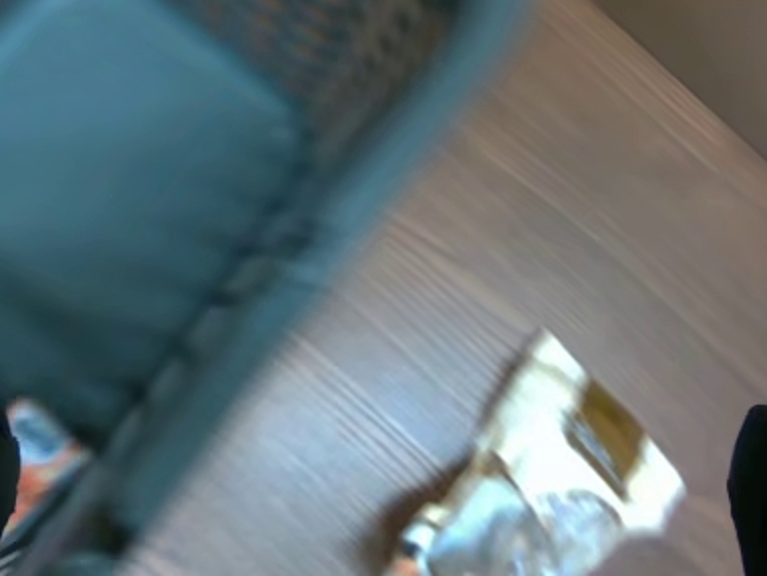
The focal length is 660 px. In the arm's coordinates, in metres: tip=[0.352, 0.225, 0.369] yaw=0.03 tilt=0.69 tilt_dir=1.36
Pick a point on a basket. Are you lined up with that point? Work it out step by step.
Basket: pixel (89, 71)
Where the gripper would land if lowered straight down: (235, 372)
Offset right in the image ≈ -0.109 m
Offset up in the image ≈ 0.202 m
Image right, in the arm's axes = (cos(yaw), sin(yaw)) = (cos(0.03), sin(0.03)) = (1.000, 0.030)
Image up, in the arm's axes = (-sin(yaw), cos(yaw)) = (-0.030, 1.000)
Move = offset right × image right + offset up × image up = -0.109 × (1.000, 0.030) + 0.202 × (-0.030, 1.000) = (-0.115, 0.199) m
Target = tip + move = (0.352, 0.225) + (-0.115, 0.199) = (0.237, 0.424) m
Distance to move = √((-0.115)² + 0.199²) = 0.230 m
Lined up (within 0.02 m)? 0.230 ≥ 0.02, so no
